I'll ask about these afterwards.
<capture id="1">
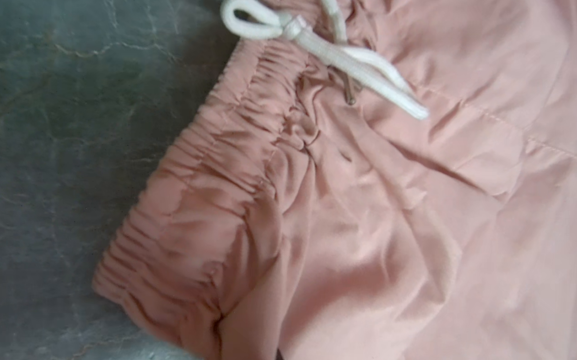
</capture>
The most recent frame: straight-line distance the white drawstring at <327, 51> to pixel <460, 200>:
10.1 cm
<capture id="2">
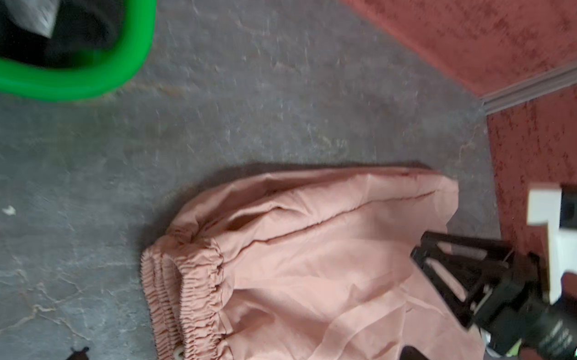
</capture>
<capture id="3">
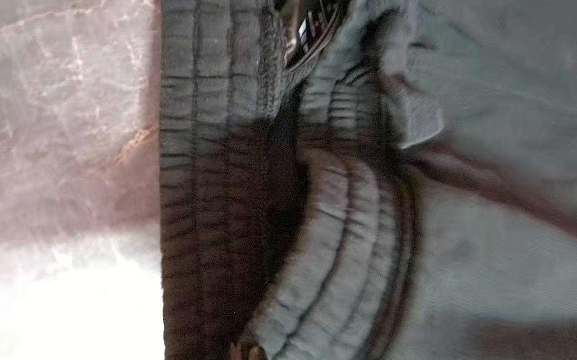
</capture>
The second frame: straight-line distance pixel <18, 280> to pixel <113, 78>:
15.9 cm
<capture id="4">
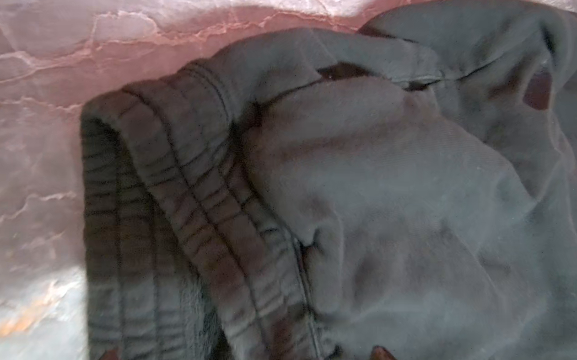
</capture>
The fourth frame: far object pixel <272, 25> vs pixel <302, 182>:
pixel <272, 25>
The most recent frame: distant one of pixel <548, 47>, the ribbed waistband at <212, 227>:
pixel <548, 47>
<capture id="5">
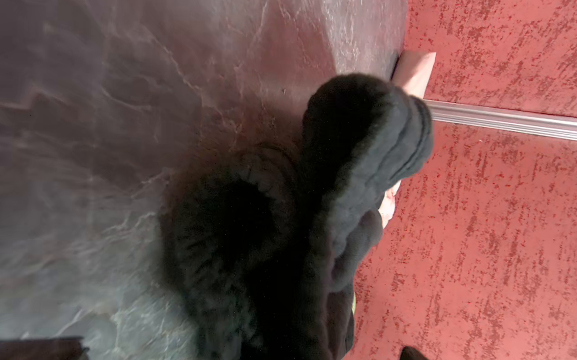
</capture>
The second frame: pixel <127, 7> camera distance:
20.2 cm
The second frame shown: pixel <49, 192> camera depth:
22.5 cm
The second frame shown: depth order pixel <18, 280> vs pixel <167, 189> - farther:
pixel <167, 189>
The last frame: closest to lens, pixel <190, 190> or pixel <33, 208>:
pixel <33, 208>
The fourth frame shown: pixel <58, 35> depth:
12.9 cm
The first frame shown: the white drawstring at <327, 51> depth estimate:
14.1 cm
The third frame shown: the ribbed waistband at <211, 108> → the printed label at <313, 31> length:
5.3 cm
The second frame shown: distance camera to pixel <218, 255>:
24.7 cm
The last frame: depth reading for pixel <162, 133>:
9.8 cm
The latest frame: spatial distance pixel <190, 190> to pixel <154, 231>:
2.2 cm
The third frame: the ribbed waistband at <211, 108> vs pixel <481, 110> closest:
the ribbed waistband at <211, 108>
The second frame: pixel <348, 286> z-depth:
39.7 cm
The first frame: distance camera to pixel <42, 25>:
10.8 cm
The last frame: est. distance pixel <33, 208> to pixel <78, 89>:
2.9 cm
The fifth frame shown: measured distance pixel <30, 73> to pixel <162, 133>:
4.2 cm
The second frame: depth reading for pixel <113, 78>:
18.4 cm
